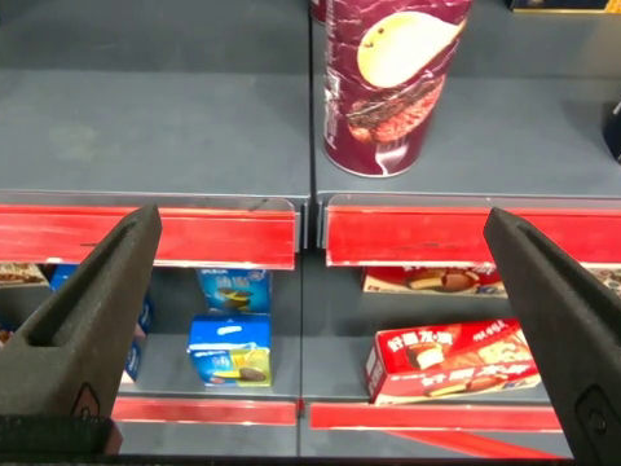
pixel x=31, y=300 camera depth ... 608 mm.
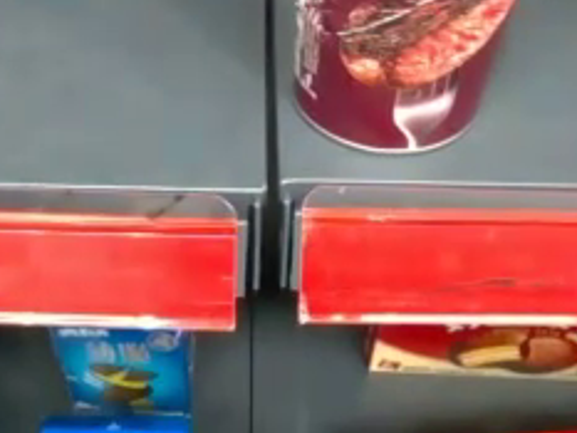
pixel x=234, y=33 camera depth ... 314 mm.
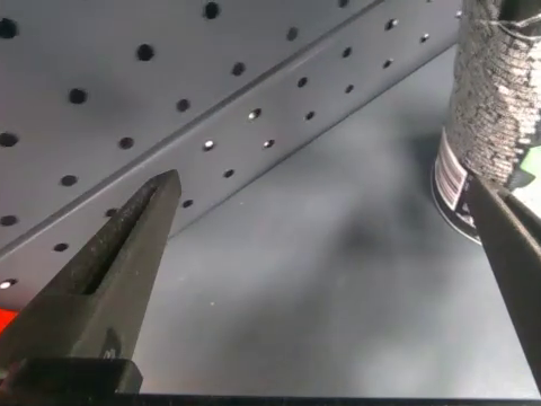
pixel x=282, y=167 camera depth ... 196 mm.
